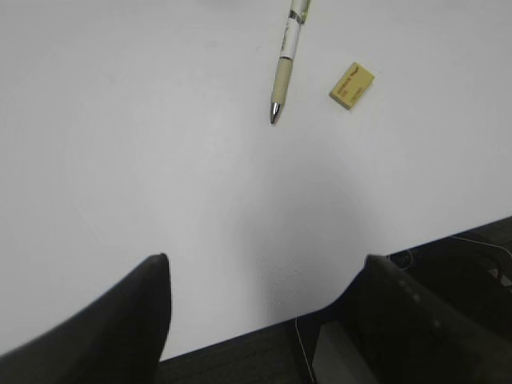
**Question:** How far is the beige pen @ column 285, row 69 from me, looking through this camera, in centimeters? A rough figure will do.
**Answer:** I'd say 31 cm.

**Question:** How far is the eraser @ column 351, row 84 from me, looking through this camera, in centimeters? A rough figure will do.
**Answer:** I'd say 30 cm.

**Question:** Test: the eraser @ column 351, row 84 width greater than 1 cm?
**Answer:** Yes

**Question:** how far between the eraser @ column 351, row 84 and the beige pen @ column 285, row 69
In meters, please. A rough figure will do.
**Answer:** roughly 0.05 m

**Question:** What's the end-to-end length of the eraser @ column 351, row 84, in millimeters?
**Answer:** Around 33 mm long.

